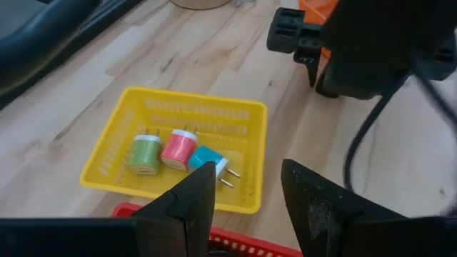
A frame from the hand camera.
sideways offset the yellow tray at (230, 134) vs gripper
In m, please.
I'd say 0.010 metres to the left.
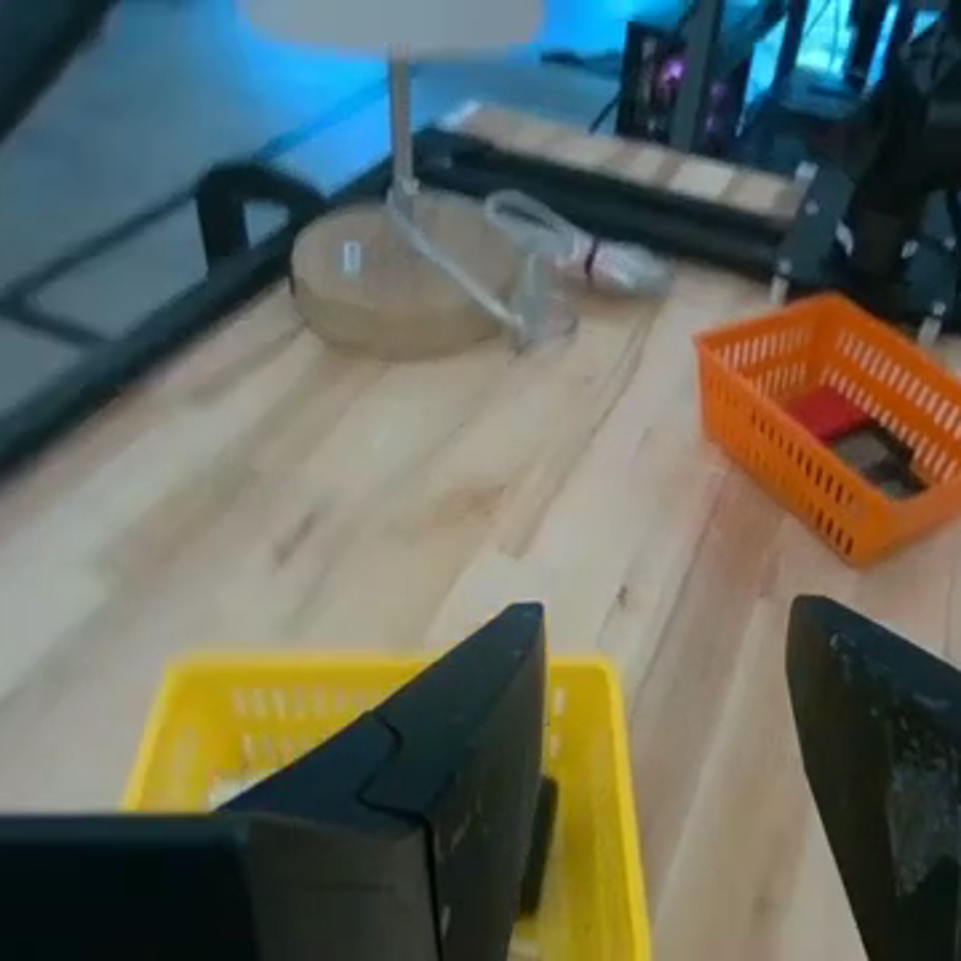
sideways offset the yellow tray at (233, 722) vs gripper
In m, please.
I'd say 0.143 metres to the left.
